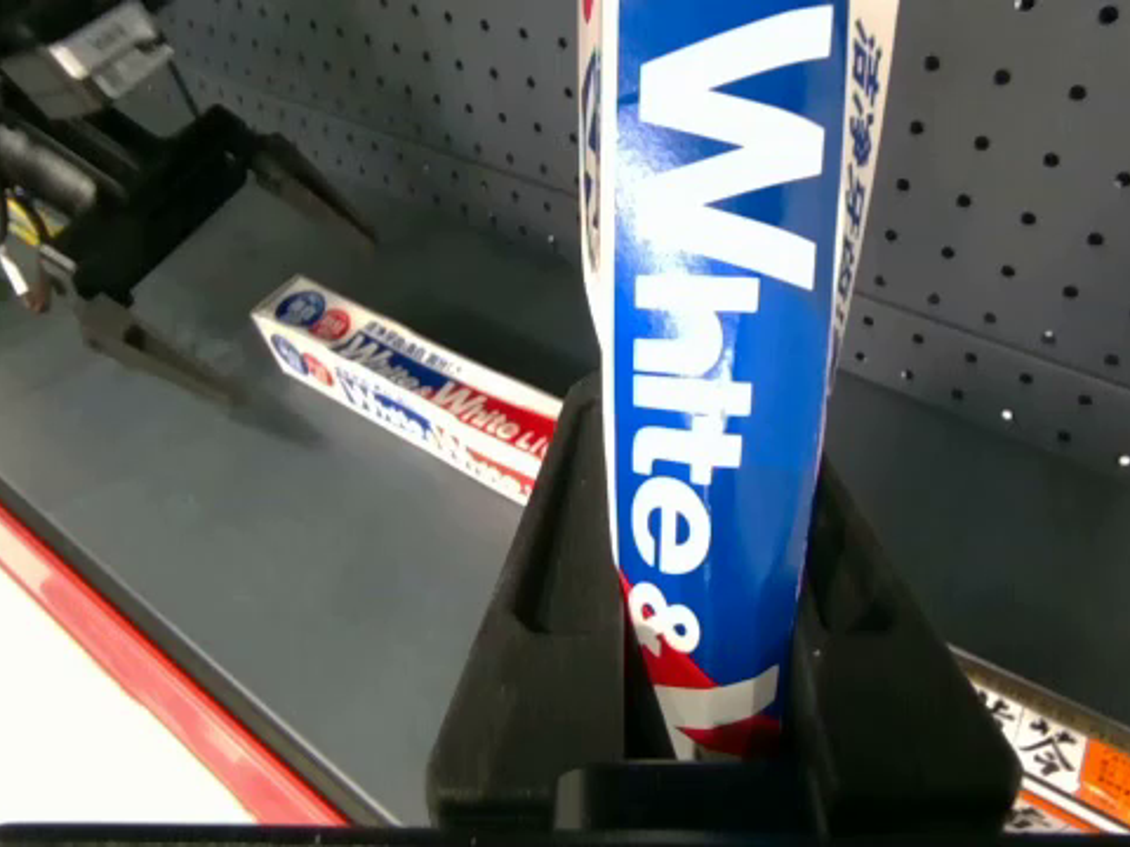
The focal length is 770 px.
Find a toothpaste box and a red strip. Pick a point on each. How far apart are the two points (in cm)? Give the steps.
Toothpaste box: at (448, 403), depth ≈ 33.1 cm
Red strip: at (269, 789), depth ≈ 28.5 cm
Gap across the image ≈ 15.5 cm
Depth gap = 33.1 - 28.5 = 4.6 cm
Straight-line distance = √(gap across the image² + depth gap²) = √(15.5² + 4.6²) = 16.2 cm
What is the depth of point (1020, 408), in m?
0.33
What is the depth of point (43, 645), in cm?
37.2
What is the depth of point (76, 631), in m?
0.35
